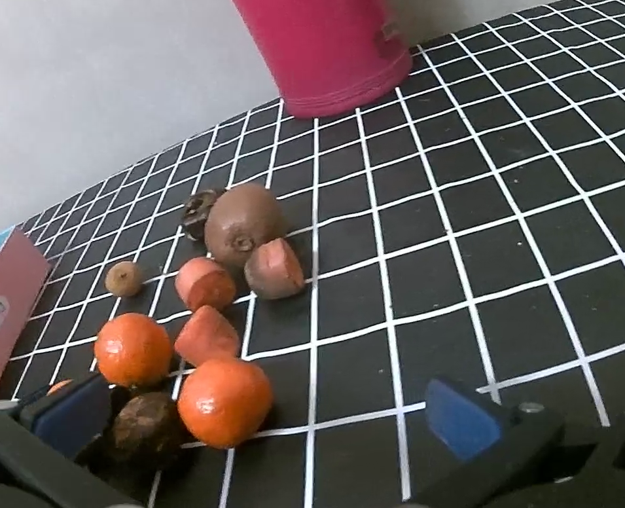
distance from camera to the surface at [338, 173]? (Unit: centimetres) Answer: 34.8 centimetres.
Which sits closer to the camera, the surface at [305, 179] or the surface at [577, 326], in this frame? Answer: The surface at [577, 326].
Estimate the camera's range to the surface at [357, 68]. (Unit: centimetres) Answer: 39.8 centimetres.
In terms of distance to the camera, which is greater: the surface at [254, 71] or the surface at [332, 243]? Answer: The surface at [254, 71].
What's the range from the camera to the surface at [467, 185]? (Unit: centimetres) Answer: 27.8 centimetres.
